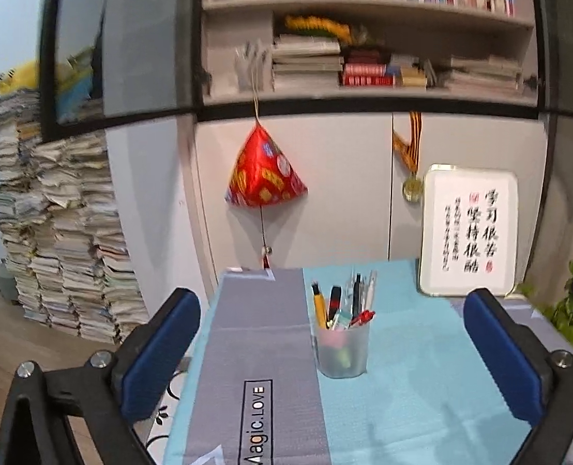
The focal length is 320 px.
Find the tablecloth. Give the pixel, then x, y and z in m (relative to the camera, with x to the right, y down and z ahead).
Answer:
(402,411), at (0.133, 0.228, 0.332)

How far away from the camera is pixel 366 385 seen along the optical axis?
15.10 inches

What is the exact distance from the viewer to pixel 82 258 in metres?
1.029

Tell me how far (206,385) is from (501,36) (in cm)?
132.4

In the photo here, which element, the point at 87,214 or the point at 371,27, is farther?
the point at 87,214

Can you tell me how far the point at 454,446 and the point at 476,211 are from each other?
1.379ft

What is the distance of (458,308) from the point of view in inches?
19.41

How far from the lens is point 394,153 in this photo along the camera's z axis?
30.85 inches

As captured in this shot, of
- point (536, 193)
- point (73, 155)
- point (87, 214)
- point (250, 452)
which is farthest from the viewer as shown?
point (87, 214)

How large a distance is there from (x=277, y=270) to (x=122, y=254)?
635 mm

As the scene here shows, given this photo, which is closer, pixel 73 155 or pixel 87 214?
pixel 73 155

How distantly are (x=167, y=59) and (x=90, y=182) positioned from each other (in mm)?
512

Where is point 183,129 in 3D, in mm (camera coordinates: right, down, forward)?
(-272, -256, 761)

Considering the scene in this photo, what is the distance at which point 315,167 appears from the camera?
0.812 meters

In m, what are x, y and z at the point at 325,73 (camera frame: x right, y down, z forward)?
(0.094, -0.425, 0.772)

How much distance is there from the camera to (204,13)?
0.700 m

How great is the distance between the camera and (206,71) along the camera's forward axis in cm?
78.2

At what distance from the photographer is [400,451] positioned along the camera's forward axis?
278mm

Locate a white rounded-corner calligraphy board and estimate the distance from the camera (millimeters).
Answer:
(469,229), 519 millimeters
